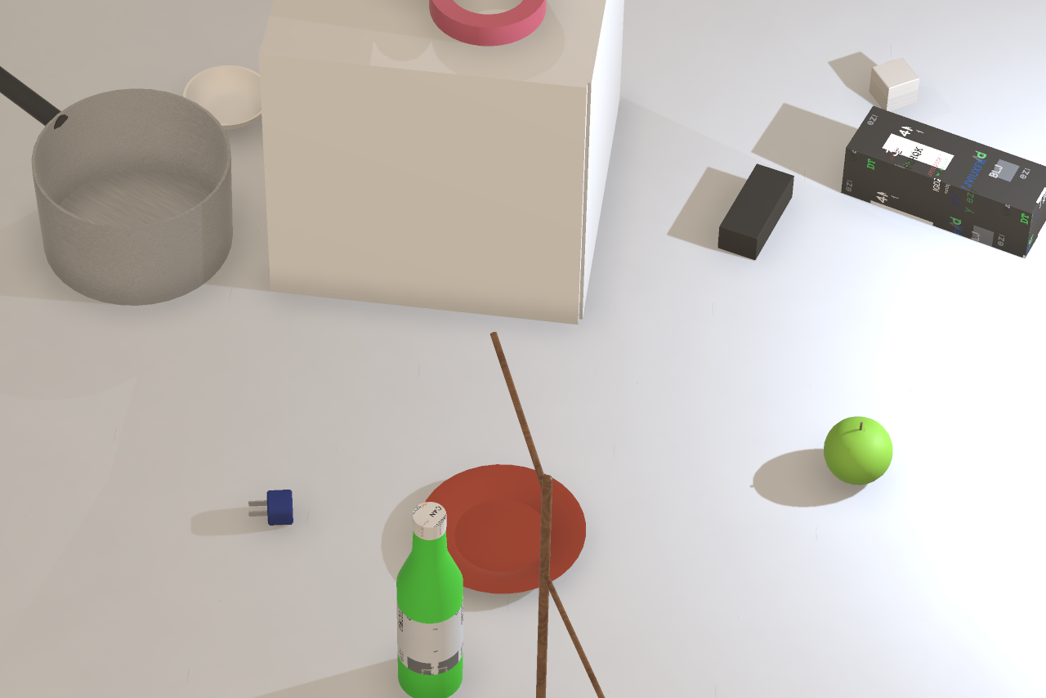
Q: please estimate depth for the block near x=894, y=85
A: Roughly 3.98 meters from the viewpoint.
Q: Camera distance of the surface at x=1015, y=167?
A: I'd estimate 3.85 meters.
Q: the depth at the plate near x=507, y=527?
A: Close to 3.60 meters.
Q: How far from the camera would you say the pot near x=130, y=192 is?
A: I'd estimate 3.90 meters.
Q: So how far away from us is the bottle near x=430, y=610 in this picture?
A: Roughly 3.36 meters from the viewpoint.
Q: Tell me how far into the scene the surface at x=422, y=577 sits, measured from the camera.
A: Estimated at 3.34 meters.
